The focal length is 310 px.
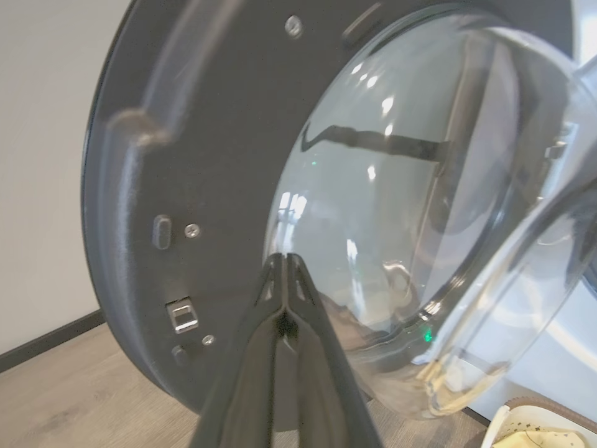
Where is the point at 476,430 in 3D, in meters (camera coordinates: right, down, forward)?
(0.310, 0.361, 0.537)

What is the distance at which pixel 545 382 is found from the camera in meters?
0.473

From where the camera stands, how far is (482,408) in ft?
1.830

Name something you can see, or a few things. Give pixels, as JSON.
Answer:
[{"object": "door", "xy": [387, 205]}]

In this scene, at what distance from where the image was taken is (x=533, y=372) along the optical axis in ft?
1.581

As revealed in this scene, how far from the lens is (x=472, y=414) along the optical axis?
0.565 meters

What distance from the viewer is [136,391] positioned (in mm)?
611

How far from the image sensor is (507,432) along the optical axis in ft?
1.559

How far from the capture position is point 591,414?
436 mm

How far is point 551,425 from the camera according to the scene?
449 millimetres
